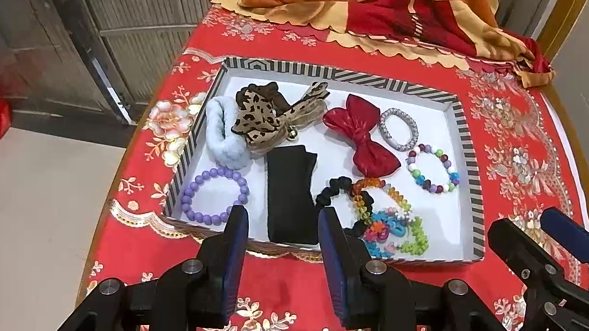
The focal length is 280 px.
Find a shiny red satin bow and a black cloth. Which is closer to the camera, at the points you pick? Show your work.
Shiny red satin bow: pixel (358, 118), depth ≈ 32.5 cm
Black cloth: pixel (291, 209), depth ≈ 25.2 cm
Compare the depths: 25.2 < 32.5
Answer: black cloth
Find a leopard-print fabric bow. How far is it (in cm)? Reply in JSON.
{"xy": [263, 130], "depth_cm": 29.3}
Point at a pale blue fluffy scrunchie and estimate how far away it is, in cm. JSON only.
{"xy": [228, 148], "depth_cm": 26.8}
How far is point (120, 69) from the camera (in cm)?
105.3
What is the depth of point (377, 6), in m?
0.449
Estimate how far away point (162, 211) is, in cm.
24.3
